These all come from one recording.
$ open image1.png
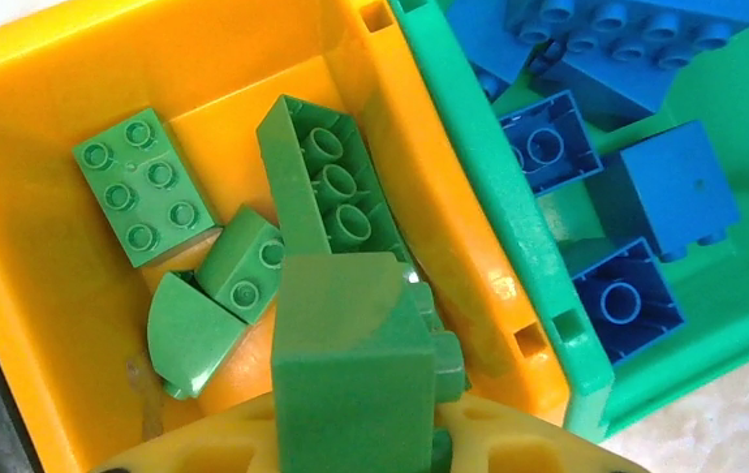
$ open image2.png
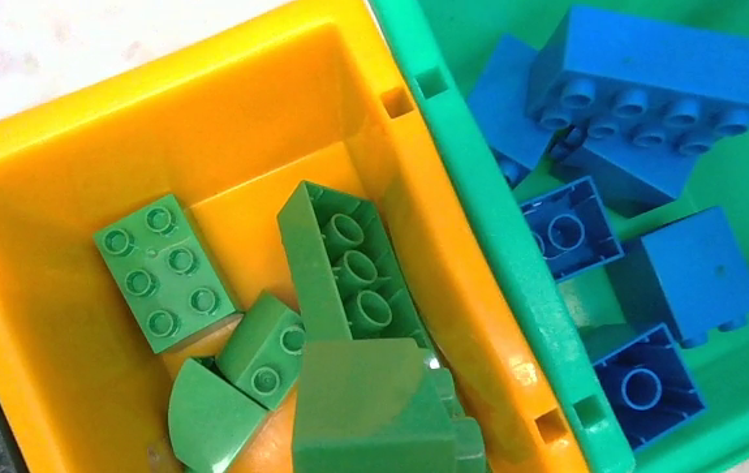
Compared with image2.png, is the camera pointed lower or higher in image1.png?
Lower.

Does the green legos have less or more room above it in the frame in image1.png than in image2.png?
Less.

